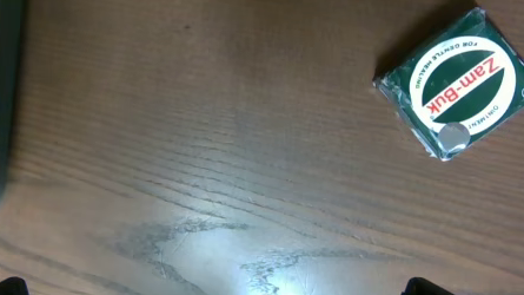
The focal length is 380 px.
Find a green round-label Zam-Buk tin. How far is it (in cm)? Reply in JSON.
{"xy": [463, 83], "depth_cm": 21.4}
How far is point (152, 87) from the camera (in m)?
0.270
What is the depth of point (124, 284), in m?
0.300
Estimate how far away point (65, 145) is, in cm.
28.9
